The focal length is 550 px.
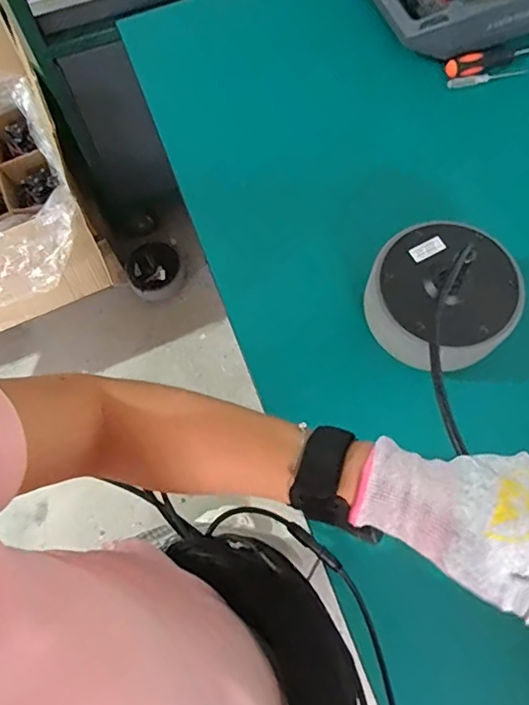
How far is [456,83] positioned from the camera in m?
0.734

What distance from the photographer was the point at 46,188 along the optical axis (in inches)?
45.00

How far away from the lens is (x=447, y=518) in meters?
0.293

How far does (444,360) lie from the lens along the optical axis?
0.551 metres

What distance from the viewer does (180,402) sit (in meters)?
0.334

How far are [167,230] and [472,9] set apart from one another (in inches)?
36.73

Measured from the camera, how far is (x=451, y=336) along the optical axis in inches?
21.20

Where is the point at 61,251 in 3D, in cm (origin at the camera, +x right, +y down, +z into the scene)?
(-42.5, -21.4, 111.3)

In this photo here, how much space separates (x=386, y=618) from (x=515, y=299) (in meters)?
0.335

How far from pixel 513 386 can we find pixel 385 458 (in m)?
0.340

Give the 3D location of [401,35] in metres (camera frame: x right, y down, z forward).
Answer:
(0.180, -0.425, 0.724)

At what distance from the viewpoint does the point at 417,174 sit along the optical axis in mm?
763

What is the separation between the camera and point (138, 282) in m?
1.321

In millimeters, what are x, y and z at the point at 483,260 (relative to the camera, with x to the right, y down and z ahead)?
(215, -93, 548)

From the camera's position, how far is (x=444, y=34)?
70.4cm
